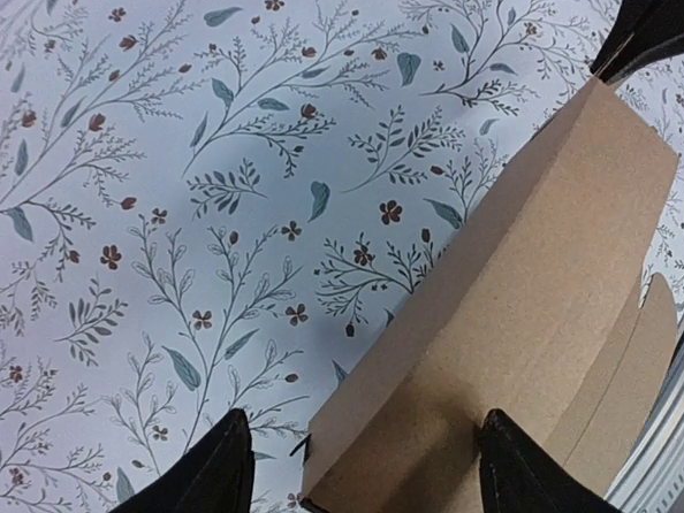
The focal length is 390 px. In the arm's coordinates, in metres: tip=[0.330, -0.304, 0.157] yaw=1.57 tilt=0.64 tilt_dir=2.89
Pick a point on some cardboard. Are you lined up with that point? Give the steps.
Cardboard: pixel (508, 326)
Spot straight below the gripper: (364, 430)
Gap right in the image ≈ 0.041 m
Gap up in the image ≈ 0.027 m
Image right, in the arm's axes = (cos(yaw), sin(yaw)) = (cos(1.57), sin(1.57)) = (0.001, 1.000)
Image up, in the arm's axes = (-sin(yaw), cos(yaw)) = (-1.000, 0.001)
Move = gap right × image right + gap up × image up = 0.041 × (0.001, 1.000) + 0.027 × (-1.000, 0.001) = (-0.027, 0.041) m
New position = tip + move = (0.330, -0.304) + (-0.027, 0.041) = (0.303, -0.263) m
Distance to move = √((-0.027)² + 0.041²) = 0.049 m
Lined up (within 0.02 m)? 0.049 ≥ 0.02, so no
